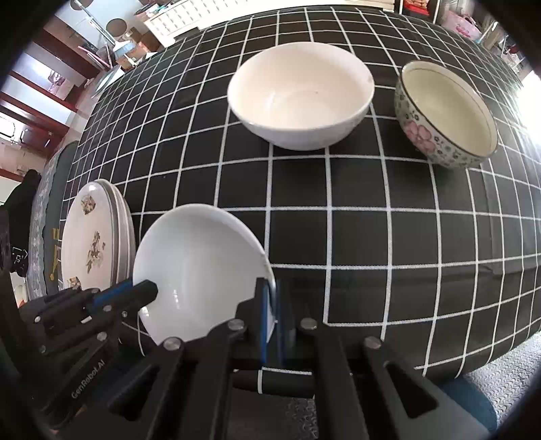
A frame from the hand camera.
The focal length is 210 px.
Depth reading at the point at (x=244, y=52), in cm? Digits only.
21.2
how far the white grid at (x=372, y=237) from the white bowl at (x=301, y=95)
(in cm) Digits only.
14.3
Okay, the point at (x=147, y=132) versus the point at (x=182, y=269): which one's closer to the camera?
point at (x=182, y=269)
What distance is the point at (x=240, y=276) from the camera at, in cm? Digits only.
14.9
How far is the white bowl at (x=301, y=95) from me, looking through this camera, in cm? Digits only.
16.6
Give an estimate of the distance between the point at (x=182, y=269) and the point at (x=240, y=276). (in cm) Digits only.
5.1
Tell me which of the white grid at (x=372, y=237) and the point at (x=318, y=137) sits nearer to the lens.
point at (x=318, y=137)
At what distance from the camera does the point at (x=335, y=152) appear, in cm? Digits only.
16.2
